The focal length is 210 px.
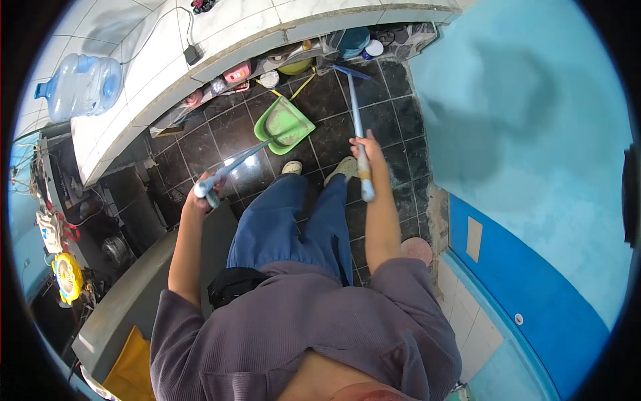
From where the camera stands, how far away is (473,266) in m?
1.157

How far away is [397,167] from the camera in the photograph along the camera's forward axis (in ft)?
4.525

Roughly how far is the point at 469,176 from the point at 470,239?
56.0 centimetres

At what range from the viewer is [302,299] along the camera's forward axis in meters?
0.267

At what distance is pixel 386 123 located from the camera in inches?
49.74

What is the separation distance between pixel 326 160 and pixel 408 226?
2.752ft

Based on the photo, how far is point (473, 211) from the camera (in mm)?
1074

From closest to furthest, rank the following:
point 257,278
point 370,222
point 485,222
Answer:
1. point 257,278
2. point 370,222
3. point 485,222

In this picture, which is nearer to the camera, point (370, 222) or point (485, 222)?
point (370, 222)

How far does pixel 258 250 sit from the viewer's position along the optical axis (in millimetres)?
478

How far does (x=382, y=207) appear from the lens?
0.470m

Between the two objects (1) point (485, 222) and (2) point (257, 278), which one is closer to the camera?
(2) point (257, 278)

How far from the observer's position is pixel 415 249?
1.642 metres

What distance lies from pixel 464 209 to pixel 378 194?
1.093 metres

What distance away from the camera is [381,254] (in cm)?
41.1

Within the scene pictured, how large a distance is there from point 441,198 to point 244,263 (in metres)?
1.481

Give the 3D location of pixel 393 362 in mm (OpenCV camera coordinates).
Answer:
(75, 182, 160)

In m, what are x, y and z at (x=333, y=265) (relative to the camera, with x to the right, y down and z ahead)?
(0.023, 0.184, 0.527)

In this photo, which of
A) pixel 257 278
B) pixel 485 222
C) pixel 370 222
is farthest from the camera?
pixel 485 222

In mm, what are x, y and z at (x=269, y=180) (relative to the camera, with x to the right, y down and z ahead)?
(-366, -102, 1318)

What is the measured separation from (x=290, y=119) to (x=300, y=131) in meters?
0.097

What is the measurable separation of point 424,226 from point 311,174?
1.026 m
